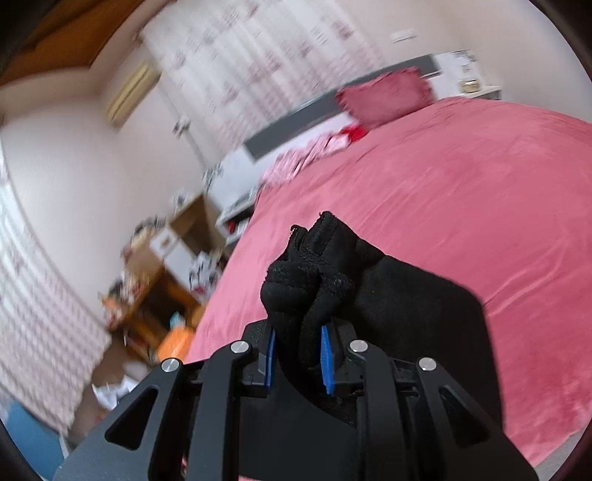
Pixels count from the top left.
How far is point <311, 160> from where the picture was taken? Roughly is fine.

Approx. 5 feet.

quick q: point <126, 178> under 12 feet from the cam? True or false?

True.

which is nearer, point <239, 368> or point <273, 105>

Point <239, 368>.

